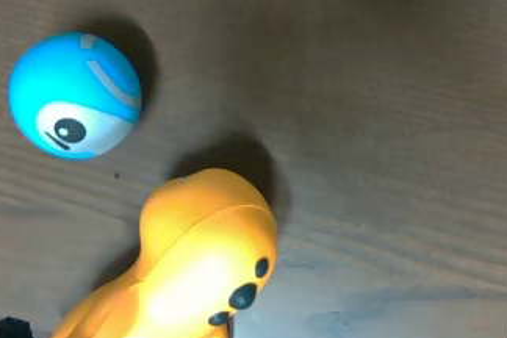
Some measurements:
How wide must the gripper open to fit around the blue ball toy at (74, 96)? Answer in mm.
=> around 55 mm
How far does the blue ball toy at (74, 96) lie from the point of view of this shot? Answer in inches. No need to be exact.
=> around 8 in
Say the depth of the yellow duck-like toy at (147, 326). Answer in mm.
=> around 209 mm
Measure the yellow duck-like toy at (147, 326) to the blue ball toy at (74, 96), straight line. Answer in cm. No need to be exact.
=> around 10 cm
